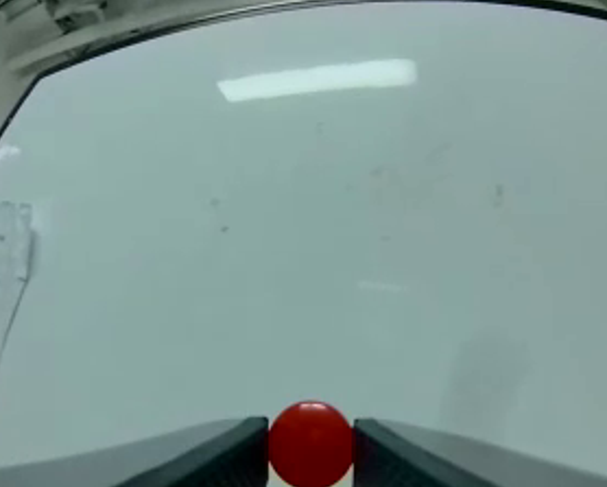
<question>How far do you reckon the round red magnet at pixel 311,446 is from pixel 92,103?</question>
<answer>roughly 41.2 centimeters</answer>
<question>If you measured straight from the whiteboard at pixel 474,236 to pixel 90,234 with a ruler, what would you get?</question>
<answer>Approximately 27.5 centimeters.</answer>
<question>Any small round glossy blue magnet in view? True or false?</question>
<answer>false</answer>
<question>Depth comparison between pixel 234,40 and pixel 570,313: which is farther?</question>
<answer>Pixel 234,40 sits farther back.</answer>
